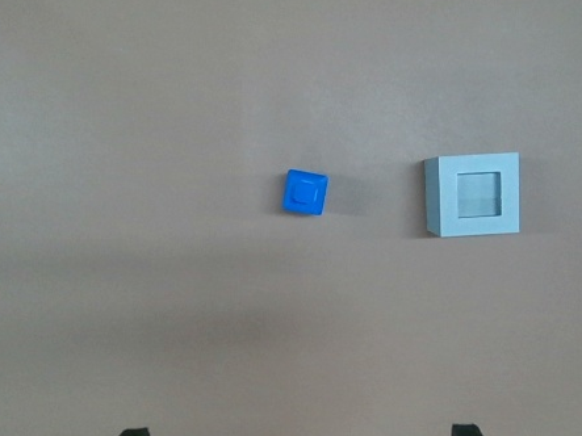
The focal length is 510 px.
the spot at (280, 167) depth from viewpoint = 64.4 cm
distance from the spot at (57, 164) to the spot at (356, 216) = 38.0 cm
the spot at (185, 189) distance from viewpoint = 65.4 cm
